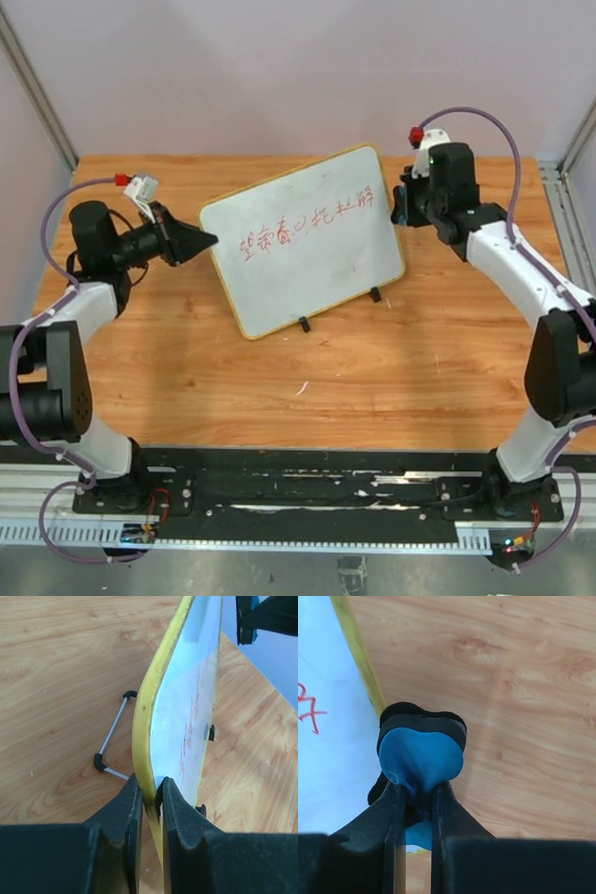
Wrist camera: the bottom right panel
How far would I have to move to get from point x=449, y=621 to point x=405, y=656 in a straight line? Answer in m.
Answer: 0.062
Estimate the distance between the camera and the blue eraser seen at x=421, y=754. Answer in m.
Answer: 0.115
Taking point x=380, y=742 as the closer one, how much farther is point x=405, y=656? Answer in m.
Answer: 0.213
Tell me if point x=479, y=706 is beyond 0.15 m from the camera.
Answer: yes
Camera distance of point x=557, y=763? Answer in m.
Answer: 0.319
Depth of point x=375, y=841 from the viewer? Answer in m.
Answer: 0.073
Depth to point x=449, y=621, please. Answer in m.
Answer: 0.335
